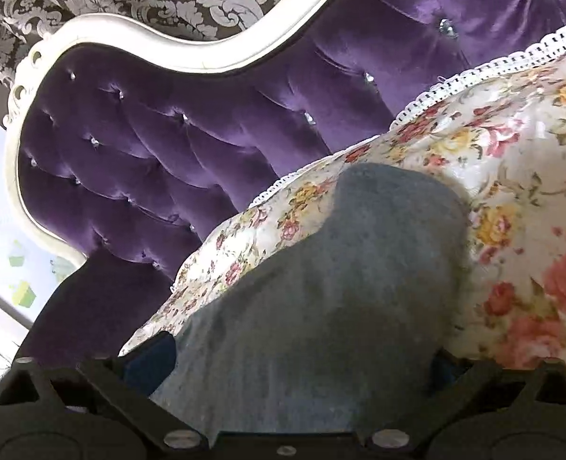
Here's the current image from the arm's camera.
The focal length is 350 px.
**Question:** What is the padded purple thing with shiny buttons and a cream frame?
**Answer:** It is a tufted headboard.

**Question:** Which has the larger depth value, the purple tufted headboard at x=152, y=134 or the surface at x=428, y=131? Answer in a sentence.
**Answer:** I think the purple tufted headboard at x=152, y=134.

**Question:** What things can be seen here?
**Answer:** Headboard, floral bedding, grey cloth, patterned wall, gripper

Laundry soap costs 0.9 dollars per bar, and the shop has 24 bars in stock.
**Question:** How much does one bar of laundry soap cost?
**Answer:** One bar of laundry soap costs 0.9 dollars.

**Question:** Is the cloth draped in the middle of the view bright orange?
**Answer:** No, the cloth in the middle is grey.

